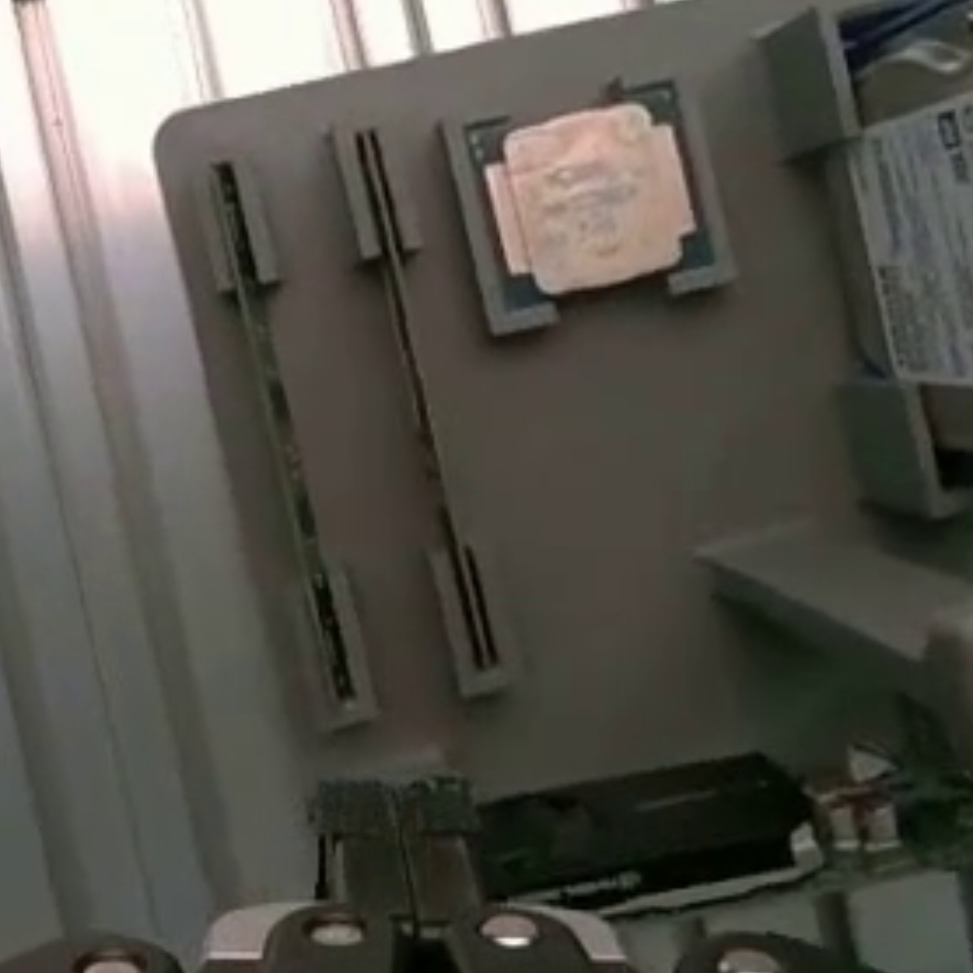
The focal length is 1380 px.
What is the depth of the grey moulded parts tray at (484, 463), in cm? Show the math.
Real size ~ 16.6 cm
Edges: (238, 500), (852, 356)
Size in pixels = sqrt((852 - 238)**2 + (500 - 356)**2) = 631 px
Depth = focal length * real size / size in pixels = 1380 * 16.6 / 631 = 36.3 cm
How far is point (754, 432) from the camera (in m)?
0.36
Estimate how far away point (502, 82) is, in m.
0.36
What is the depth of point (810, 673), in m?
0.36
